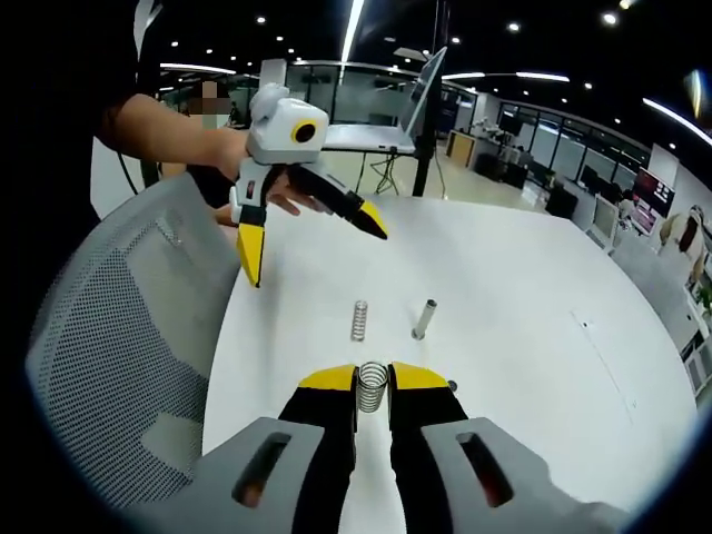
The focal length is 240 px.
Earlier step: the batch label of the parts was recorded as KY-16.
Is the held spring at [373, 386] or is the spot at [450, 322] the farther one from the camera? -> the spot at [450, 322]
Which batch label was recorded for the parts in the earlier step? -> The recorded batch label was KY-16.
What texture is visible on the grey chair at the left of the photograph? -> The chair has a mesh texture with a fine pattern of small holes.
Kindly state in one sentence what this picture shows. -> The picture shows a wide-angle view of two yellow-tipped grippers working with small metal parts at a white table in an office.
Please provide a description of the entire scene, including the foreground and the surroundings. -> A gripper with yellow-tipped jaws holds a metal coil above a white table, on which another coil and a metal cylinder rest. A person at the left operates a second gripper with yellow tips, beside a grey mesh chair. Behind them is a large office with glass partitions, desks and bright ceiling lights.
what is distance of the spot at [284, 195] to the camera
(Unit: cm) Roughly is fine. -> 29 cm
